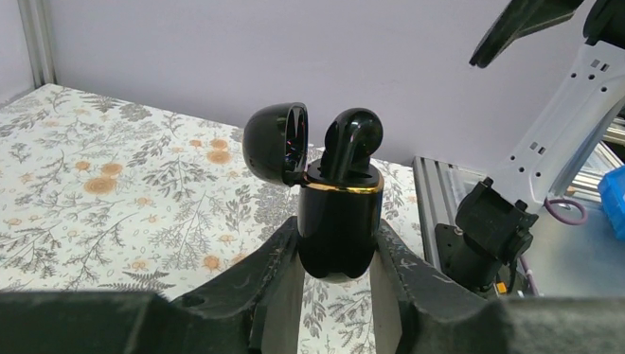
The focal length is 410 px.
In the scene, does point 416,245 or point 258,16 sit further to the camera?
point 258,16

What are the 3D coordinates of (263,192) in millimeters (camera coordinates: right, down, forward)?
(-74, 24, 639)

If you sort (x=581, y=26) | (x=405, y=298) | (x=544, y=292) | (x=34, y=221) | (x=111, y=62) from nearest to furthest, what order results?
1. (x=405, y=298)
2. (x=34, y=221)
3. (x=544, y=292)
4. (x=581, y=26)
5. (x=111, y=62)

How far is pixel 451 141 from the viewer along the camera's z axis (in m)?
0.79

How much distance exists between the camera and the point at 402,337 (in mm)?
61

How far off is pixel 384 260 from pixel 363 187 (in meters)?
0.02

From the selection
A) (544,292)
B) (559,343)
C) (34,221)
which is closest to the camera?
(559,343)

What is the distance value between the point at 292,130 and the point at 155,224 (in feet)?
1.57

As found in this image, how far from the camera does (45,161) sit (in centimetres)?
60.6

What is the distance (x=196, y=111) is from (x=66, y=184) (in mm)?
298

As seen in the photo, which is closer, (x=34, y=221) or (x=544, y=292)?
(x=34, y=221)

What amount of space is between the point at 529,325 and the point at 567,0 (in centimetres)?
16.6

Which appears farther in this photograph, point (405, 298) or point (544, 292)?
point (544, 292)

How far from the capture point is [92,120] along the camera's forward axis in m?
0.72

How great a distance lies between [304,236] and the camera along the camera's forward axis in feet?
0.35

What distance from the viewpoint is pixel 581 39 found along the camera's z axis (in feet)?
2.15

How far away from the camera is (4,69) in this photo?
723 millimetres

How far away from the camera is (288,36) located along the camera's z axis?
2.359 ft

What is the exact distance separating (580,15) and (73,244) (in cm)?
81.3

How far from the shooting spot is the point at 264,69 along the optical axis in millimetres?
757

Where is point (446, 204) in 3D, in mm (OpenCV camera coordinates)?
(234, 49, 695)

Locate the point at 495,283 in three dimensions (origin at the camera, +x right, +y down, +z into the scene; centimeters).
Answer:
(25.4, 14.8, 54.7)

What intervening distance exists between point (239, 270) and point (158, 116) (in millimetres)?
731
